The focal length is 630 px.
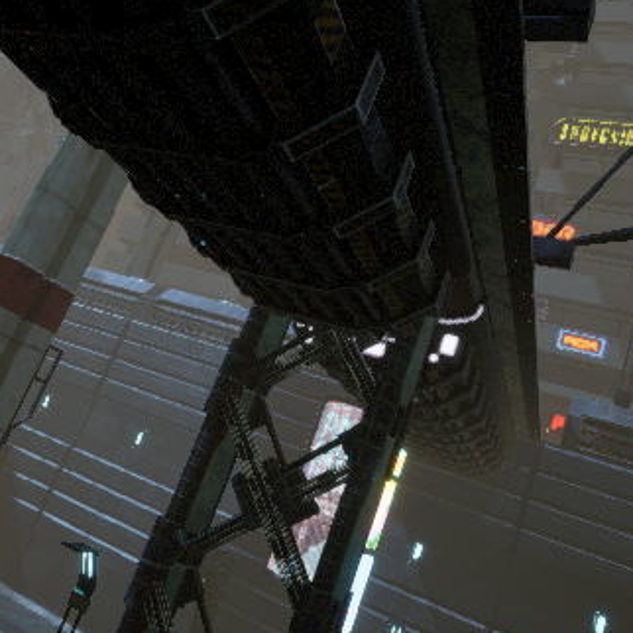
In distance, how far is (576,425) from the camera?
21.3 m

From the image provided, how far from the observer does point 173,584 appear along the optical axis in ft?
33.2

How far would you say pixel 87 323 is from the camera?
95.9 ft

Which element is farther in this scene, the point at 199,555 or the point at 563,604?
the point at 563,604

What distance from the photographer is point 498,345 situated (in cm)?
1366

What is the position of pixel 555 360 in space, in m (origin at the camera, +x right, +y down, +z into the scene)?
(11.96, 2.21, 31.63)

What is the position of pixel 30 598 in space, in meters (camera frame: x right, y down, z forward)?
(-11.46, 11.29, 25.29)

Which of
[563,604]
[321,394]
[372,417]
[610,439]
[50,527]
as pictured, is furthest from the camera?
[50,527]

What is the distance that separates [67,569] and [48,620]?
1.97 metres

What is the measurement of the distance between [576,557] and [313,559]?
8.57 metres

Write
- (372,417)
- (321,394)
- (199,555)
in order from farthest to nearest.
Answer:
(321,394), (199,555), (372,417)

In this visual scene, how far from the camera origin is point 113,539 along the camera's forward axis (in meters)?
24.8

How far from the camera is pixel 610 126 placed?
34.7m

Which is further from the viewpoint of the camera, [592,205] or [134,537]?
[592,205]

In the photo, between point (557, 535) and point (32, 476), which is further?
point (32, 476)

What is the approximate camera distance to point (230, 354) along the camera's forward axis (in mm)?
10276

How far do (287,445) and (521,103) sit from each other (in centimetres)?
1923

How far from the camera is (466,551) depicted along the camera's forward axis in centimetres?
2077

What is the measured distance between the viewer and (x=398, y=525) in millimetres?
21744

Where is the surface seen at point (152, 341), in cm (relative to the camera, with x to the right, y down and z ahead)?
(-723, 108, 2766)

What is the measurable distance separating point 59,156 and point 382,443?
10783 mm

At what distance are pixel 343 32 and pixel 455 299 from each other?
26.4 feet

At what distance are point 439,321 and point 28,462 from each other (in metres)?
22.9
